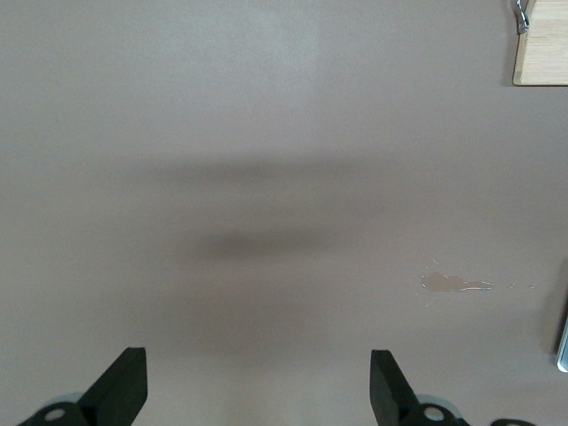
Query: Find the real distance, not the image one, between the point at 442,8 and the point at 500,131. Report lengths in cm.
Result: 17.5 cm.
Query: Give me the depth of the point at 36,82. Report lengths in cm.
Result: 44.7 cm.
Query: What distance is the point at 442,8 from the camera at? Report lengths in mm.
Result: 448 mm.
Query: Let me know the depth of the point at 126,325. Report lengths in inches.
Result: 21.7 in.
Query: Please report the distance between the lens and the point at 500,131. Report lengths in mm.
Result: 497 mm.
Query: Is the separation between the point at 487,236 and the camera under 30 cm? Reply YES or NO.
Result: NO.
